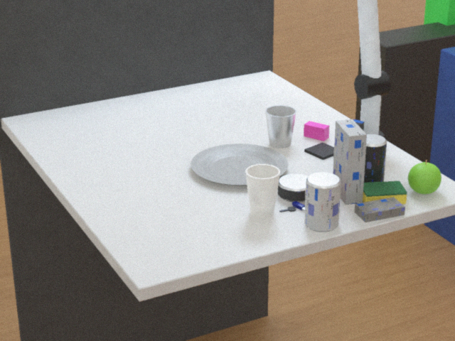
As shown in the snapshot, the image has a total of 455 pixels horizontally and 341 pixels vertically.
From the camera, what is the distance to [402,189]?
217.9 centimetres

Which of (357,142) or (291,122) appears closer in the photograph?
(357,142)

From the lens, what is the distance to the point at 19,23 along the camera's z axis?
8.405 feet

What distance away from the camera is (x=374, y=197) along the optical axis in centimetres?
216.0

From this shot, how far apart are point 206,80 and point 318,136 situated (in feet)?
1.739

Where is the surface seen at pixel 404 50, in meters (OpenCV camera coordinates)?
(0.727, -0.493, 3.971)

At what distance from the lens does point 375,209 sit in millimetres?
2107

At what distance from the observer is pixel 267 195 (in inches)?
82.25

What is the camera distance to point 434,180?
2.185 meters

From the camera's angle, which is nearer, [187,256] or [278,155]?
[187,256]

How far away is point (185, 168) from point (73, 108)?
517 millimetres

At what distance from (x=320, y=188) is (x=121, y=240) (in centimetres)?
43.1

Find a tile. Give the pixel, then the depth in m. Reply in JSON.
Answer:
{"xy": [320, 150], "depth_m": 2.424}

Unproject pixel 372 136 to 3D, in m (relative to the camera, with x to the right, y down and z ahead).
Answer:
(0.333, -0.079, 2.222)

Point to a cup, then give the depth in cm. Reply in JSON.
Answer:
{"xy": [280, 125], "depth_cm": 242.2}

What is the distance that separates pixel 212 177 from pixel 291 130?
0.948ft

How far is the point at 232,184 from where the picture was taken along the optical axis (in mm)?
2235

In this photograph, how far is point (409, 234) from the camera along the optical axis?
154.28 inches

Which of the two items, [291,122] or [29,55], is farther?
[29,55]
